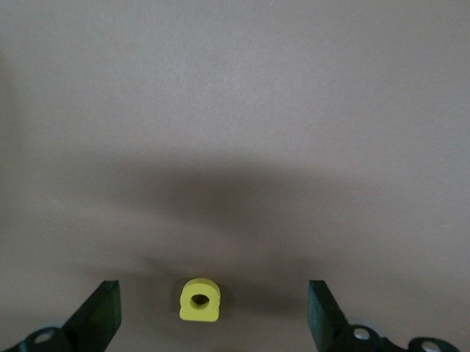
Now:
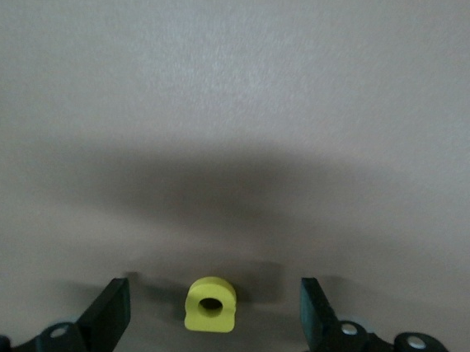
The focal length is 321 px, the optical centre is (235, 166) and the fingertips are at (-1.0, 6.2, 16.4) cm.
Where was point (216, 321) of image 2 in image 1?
[204, 312]
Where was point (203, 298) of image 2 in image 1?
[194, 294]
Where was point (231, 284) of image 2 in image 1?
[216, 284]
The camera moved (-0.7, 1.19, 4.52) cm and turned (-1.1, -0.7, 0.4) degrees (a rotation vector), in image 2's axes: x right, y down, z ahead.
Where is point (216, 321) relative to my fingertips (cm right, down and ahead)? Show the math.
In image 1: (204, 312)
Lens distortion: small
Without the rotation = (204, 312) rotated by (1.1, 0.7, -0.4) degrees = (209, 305)
Parallax in y = 305 - 321 = -16 px
Pixels from centre = 305 - 166 = 139 px
Depth = (focal length × move down - pixels from centre × move ahead) / parallax = (321 × 1.19 - 139 × 4.52) / (-16) = (381.99 - 628.28) / (-16) = -246.29 / (-16) = 15.4 cm
Right of the camera = (x - centre x) × depth / focal length = (216 - 235) × 15.4 / 321 = -0.9 cm
Down from the camera = (y - centre y) × depth / focal length = (321 - 166) × 15.4 / 321 = 7.4 cm
Offset = (right, down, depth) - fingertips = (-0.9, 7.4, 15.4) - (-1.0, 6.2, 16.4) = (0.1, 1.2, -1.0) cm
Would the fingertips close on that exact spot? maybe
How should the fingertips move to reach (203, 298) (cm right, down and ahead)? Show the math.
In image 1: (194, 294)
Lens distortion: small
Without the rotation = (194, 294) rotated by (1.1, 0.7, -0.4) degrees = (199, 287)
Parallax in y = 287 - 298 = -11 px
Pixels from centre = 287 - 166 = 121 px
Depth = (focal length × move down - pixels from centre × move ahead) / parallax = (321 × 1.19 - 121 × 4.52) / (-11) = (381.99 - 546.92) / (-11) = -164.93 / (-11) = 15.0 cm
Right of the camera = (x - centre x) × depth / focal length = (203 - 235) × 15.0 / 321 = -1.5 cm
Down from the camera = (y - centre y) × depth / focal length = (298 - 166) × 15.0 / 321 = 6.2 cm
Offset = (right, down, depth) - fingertips = (-1.5, 6.2, 15.0) - (-1.0, 6.2, 16.4) = (-0.5, 0.0, -1.4) cm
Would the fingertips close on that exact spot? yes
